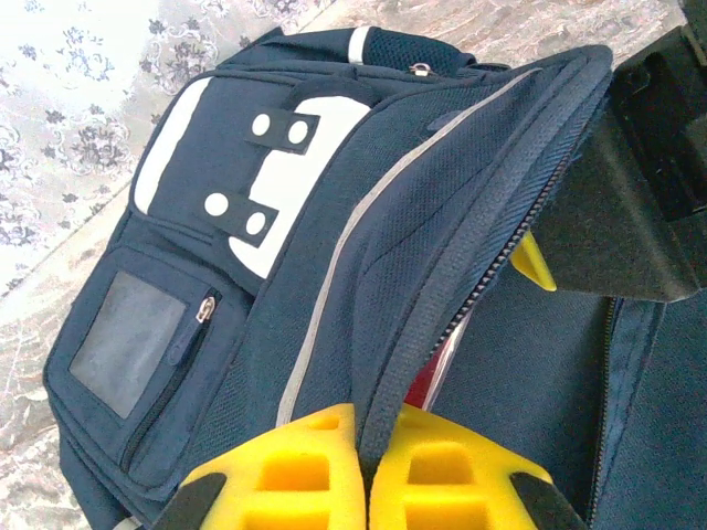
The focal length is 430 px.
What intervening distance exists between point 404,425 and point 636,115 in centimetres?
8.7

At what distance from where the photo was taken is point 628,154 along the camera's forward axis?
0.339 ft

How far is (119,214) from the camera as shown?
0.426 meters

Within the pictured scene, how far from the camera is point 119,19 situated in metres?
0.357

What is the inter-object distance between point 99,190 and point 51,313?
0.424 feet

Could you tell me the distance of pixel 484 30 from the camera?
1.250ft

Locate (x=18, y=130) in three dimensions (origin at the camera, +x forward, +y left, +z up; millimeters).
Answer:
(361, 280, 113)

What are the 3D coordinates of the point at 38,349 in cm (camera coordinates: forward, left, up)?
(39.6, 28.9, -7.8)

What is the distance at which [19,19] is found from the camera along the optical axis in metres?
0.317

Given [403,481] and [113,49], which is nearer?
[403,481]

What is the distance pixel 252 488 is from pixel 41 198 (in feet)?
1.499

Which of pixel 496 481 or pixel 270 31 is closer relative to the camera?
pixel 496 481

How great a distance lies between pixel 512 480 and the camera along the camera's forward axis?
0.061 m

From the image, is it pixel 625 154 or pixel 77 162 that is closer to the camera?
pixel 625 154

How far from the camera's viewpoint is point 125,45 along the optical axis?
372 millimetres

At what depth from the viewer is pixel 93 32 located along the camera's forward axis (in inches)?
13.84

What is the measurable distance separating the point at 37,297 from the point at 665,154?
0.501 m

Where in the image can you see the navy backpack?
(331,221)
